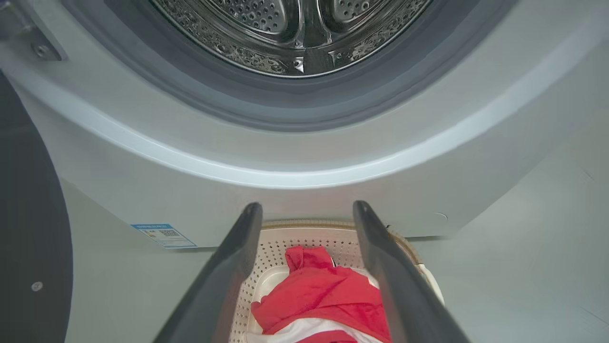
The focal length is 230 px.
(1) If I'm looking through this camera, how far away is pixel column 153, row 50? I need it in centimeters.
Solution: Approximately 16.0 cm.
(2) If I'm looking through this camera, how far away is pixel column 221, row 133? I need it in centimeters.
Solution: Approximately 22.0 cm.
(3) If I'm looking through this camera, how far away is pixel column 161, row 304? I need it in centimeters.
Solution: Approximately 37.7 cm.
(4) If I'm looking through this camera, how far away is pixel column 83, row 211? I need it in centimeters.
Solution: Approximately 48.1 cm.
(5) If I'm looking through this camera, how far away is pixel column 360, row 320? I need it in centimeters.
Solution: Approximately 27.3 cm.
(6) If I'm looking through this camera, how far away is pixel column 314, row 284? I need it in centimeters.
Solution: Approximately 28.7 cm.
